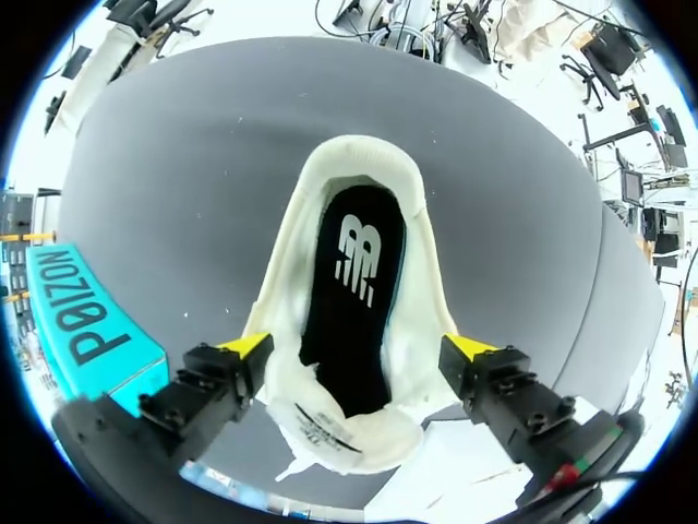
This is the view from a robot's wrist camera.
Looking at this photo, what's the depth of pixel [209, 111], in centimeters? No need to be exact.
Roughly 18 cm from the viewpoint.
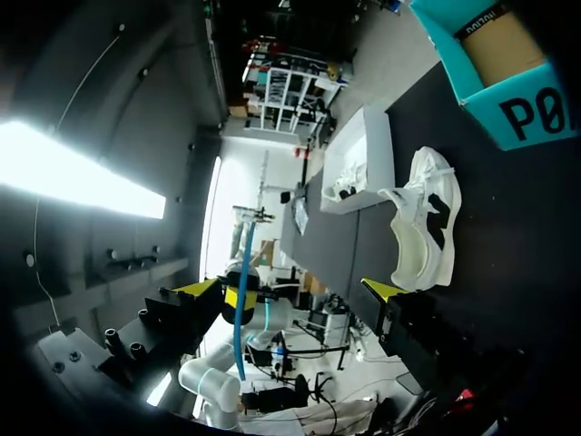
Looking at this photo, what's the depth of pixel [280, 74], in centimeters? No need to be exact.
Roughly 276 cm from the viewpoint.
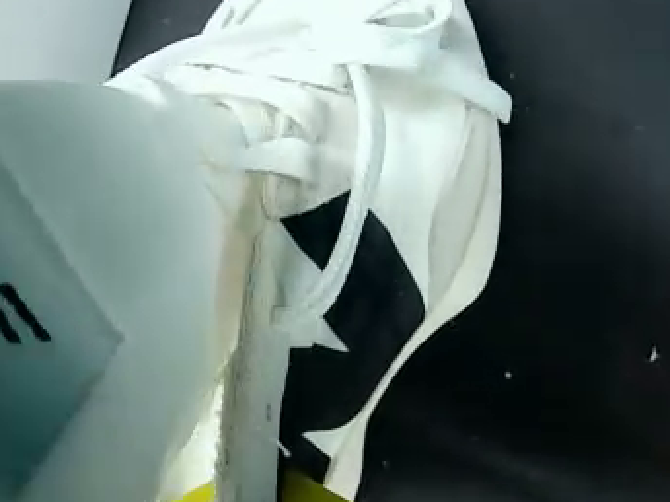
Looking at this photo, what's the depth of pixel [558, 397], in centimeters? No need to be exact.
Roughly 13 cm from the viewpoint.
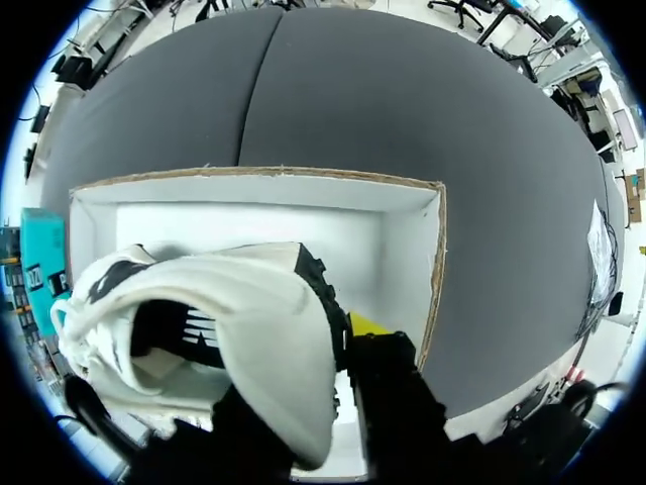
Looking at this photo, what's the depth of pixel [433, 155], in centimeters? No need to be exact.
Roughly 20 cm from the viewpoint.
